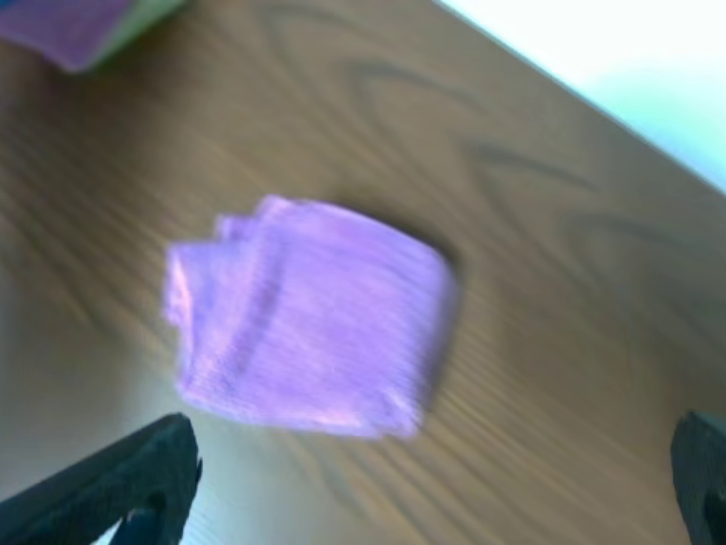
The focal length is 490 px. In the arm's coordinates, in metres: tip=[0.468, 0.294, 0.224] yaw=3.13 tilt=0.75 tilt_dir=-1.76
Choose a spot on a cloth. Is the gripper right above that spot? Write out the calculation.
Cloth: pixel (307, 309)
Spot straight below the gripper: (369, 432)
Gap right in the picture: about -0.040 m
Gap up in the picture: about 0.068 m
Picture right, in the arm's axes = (cos(yaw), sin(yaw)) = (cos(3.13), sin(3.13)) = (-1.000, 0.012)
Picture up, in the arm's axes = (-sin(yaw), cos(yaw)) = (-0.012, -1.000)
Move = gap right * picture right + gap up * picture up = -0.040 * (-1.000, 0.012) + 0.068 * (-0.012, -1.000) = (0.039, -0.068) m
Target = tip + move = (0.468, 0.294) + (0.039, -0.068) = (0.507, 0.226) m
Distance to move = sqrt(0.039^2 + (-0.068)^2) = 0.078 m
Lined up (within 0.02 m)? 0.078 >= 0.02, so no
